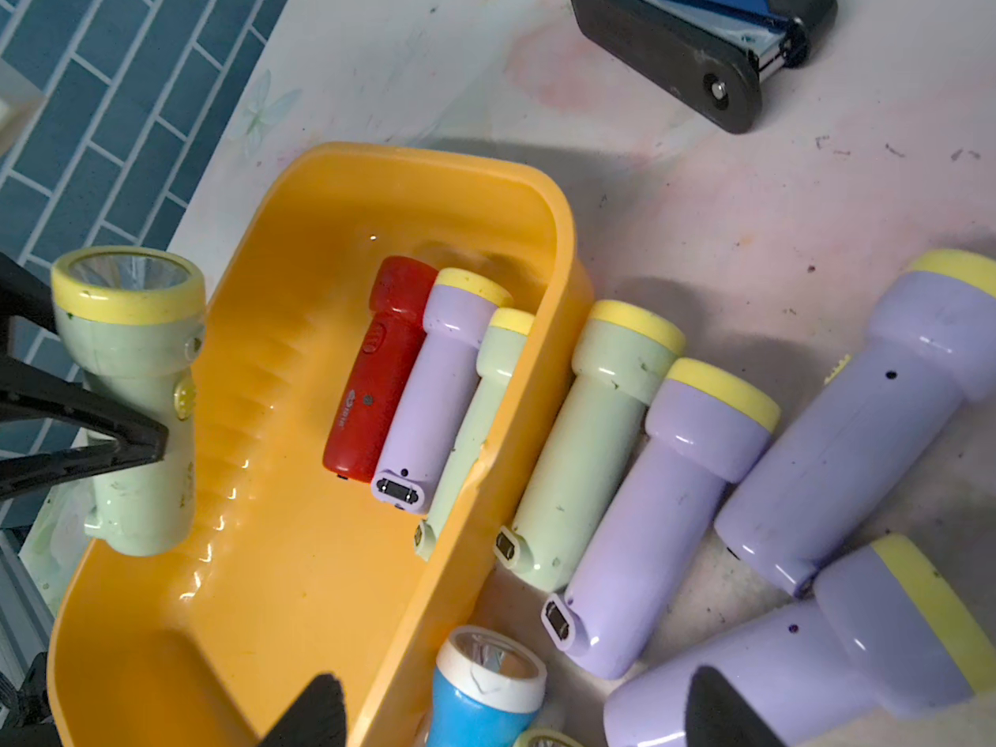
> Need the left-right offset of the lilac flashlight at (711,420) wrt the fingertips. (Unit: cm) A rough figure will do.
8 centimeters right.
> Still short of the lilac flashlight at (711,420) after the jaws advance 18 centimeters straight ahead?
No.
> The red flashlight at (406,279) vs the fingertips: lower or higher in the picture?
Higher.
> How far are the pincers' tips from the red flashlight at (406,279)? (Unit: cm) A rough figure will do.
Around 24 centimeters.
